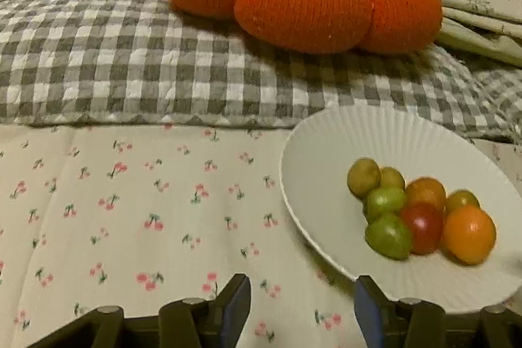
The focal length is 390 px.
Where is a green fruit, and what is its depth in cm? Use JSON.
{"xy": [387, 236], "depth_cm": 26.0}
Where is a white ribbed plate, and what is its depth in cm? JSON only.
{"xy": [321, 150], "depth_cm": 32.1}
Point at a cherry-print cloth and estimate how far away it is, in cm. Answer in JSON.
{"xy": [15, 228], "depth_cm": 22.9}
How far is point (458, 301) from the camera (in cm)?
22.9
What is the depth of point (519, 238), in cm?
28.2
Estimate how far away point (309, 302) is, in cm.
24.7
